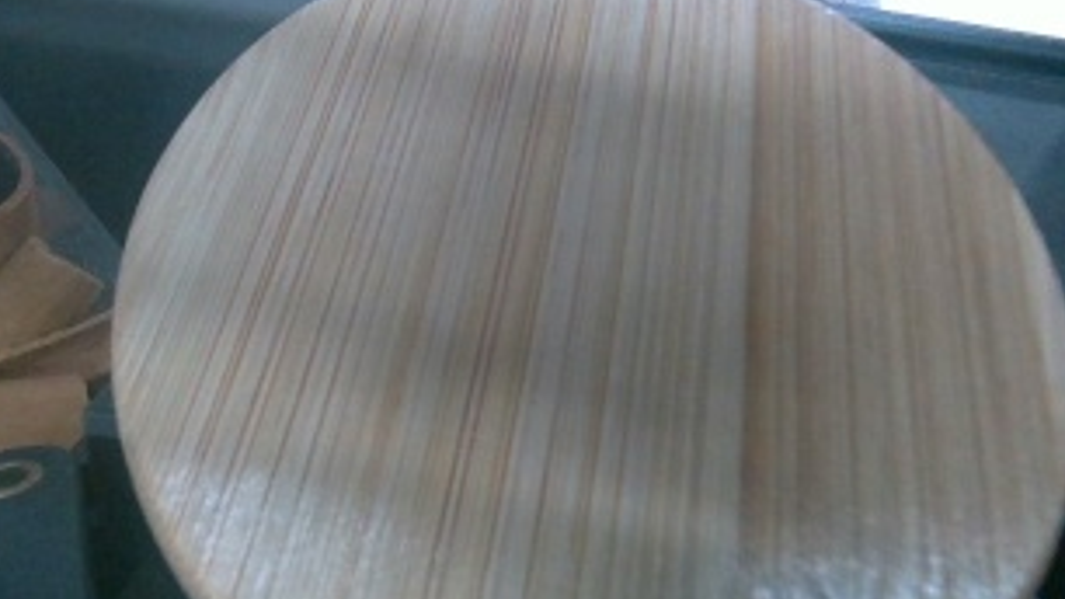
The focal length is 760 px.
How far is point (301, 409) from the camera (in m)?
0.048
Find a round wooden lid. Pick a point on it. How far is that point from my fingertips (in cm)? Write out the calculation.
Where the fingertips would meet: pixel (528, 308), depth ~ 11.2 cm
Round wooden lid: pixel (596, 353), depth ~ 4.9 cm
Forward = object depth - fingertip depth = 4.9 - 11.2 = -6.3 cm
Right of the fingertips ~ -0.1 cm
Down from the fingertips ~ -0.1 cm
Distance = sqrt(forward**2 + right**2 + down**2) = sqrt((-6.3)**2 + (-0.1)**2 + (-0.1)**2) = 6.3 cm
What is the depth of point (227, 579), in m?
0.043
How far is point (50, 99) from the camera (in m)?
0.169
